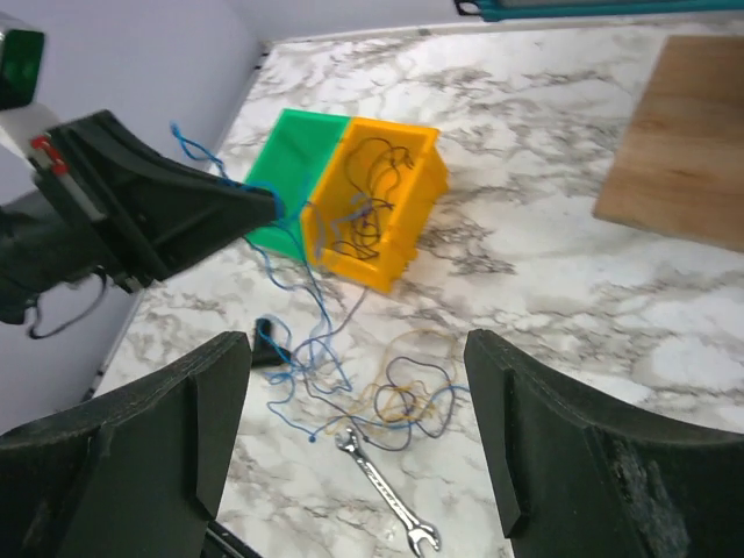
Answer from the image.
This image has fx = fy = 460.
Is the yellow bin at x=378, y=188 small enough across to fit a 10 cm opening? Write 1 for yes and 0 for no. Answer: 0
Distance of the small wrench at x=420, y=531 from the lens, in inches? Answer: 16.7 in
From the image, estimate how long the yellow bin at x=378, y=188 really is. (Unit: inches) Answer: 7.3 in
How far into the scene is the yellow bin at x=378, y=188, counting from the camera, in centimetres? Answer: 58.7 cm
